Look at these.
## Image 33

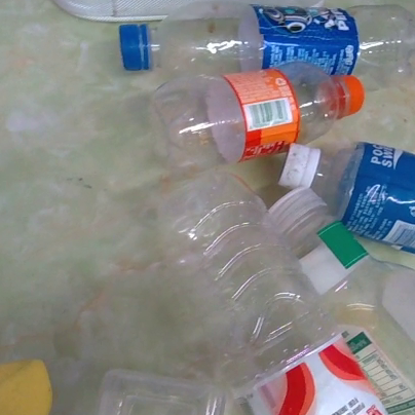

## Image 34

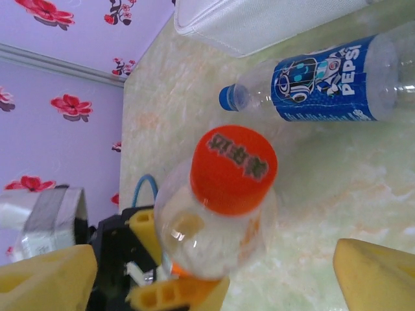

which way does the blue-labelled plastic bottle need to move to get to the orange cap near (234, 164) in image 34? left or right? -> left
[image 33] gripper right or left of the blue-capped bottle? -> right
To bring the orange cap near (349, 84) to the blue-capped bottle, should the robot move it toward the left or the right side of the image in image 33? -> left
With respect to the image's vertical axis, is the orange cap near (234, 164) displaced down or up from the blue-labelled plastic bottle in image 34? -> down
